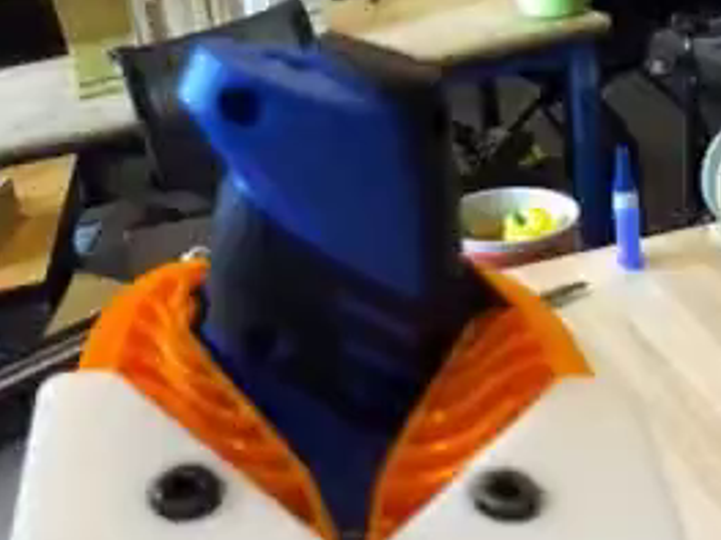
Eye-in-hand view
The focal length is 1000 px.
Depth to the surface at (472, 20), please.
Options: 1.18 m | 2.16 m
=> 2.16 m
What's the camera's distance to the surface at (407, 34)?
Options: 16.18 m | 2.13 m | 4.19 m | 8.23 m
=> 2.13 m
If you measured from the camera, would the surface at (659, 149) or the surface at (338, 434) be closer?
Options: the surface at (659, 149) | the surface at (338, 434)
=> the surface at (338, 434)
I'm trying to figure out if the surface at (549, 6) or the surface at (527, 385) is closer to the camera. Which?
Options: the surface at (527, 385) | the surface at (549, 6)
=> the surface at (527, 385)
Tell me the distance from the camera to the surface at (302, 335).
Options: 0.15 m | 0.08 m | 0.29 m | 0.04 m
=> 0.15 m
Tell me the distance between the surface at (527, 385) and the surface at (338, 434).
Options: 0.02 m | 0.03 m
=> 0.03 m
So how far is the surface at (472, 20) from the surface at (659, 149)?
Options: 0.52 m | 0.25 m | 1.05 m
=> 1.05 m
